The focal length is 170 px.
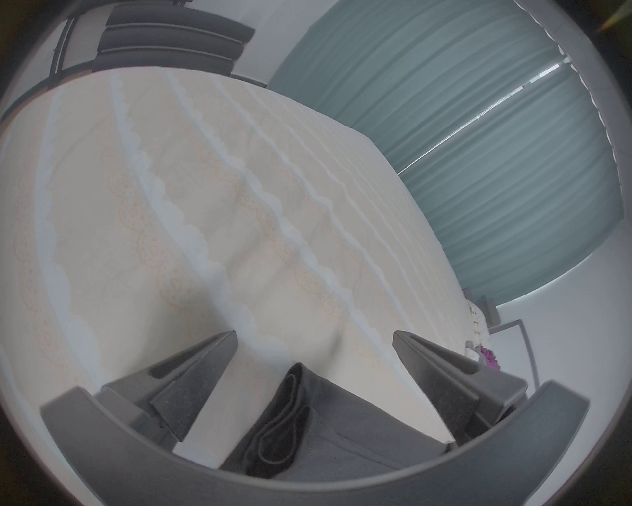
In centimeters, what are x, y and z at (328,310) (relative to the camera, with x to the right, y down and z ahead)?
(1.1, 4.7, 13.7)

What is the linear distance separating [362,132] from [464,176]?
917mm

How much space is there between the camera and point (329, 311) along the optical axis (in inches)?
5.44

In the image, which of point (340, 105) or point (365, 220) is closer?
point (365, 220)

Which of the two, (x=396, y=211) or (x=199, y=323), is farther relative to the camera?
(x=396, y=211)

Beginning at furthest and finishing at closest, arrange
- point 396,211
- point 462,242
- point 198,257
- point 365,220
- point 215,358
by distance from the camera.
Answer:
point 462,242 → point 396,211 → point 365,220 → point 198,257 → point 215,358

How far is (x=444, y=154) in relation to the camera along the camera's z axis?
3.314 ft

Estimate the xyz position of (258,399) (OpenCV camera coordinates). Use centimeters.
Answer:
(-3.2, 8.3, 7.6)

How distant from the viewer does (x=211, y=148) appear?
129mm

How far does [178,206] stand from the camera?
0.091 metres

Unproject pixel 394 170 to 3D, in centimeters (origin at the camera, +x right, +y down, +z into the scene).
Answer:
(51.5, -53.9, 98.4)

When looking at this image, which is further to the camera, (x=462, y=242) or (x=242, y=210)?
(x=462, y=242)

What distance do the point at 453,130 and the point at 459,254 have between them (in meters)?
1.055

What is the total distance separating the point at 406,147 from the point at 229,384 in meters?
1.610

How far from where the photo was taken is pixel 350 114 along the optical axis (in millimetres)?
1220

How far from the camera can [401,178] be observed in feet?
4.130

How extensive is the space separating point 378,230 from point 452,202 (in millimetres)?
1364

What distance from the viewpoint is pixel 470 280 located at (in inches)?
51.47

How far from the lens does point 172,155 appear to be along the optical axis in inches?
3.91

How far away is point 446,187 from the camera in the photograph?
3.627 ft

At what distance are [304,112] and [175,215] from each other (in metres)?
0.450

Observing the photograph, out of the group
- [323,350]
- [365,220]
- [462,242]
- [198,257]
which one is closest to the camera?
[198,257]

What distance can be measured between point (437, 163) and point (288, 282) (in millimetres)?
1545
